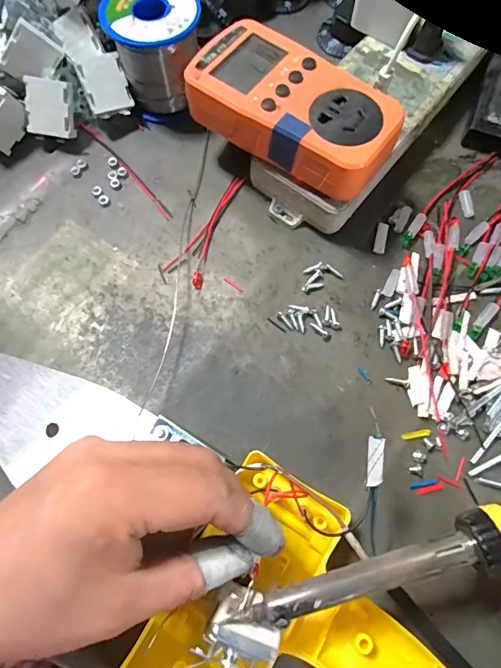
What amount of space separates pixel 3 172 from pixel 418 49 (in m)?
0.31

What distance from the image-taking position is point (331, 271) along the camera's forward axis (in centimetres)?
28.5

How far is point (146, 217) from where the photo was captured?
300mm

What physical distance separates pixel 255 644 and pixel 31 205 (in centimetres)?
29.4

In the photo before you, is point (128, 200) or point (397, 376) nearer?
point (397, 376)

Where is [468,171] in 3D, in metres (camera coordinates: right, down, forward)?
(0.160, -0.120, 0.318)

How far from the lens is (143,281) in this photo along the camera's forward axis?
0.935 feet

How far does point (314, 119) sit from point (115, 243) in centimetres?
15.0

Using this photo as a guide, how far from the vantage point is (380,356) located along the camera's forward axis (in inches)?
10.58

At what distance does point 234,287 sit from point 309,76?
133mm

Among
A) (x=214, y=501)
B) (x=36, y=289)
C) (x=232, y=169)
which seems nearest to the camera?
(x=214, y=501)

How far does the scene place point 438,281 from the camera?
0.932ft

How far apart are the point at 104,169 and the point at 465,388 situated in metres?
0.28

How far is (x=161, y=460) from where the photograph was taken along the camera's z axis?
0.534 feet

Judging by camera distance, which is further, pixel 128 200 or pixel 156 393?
pixel 128 200

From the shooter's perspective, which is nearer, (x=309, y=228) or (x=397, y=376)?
(x=397, y=376)

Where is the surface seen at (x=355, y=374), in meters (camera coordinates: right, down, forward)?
(0.064, 0.025, 0.264)

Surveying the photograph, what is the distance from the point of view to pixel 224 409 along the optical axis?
25.6 cm

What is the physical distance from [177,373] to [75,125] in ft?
0.68

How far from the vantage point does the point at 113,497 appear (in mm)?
143

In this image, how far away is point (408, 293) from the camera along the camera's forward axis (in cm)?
27.9

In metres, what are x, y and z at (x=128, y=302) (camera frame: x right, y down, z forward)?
(-0.079, -0.020, 0.278)

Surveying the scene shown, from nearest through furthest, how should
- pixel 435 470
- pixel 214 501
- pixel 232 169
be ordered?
pixel 214 501, pixel 435 470, pixel 232 169
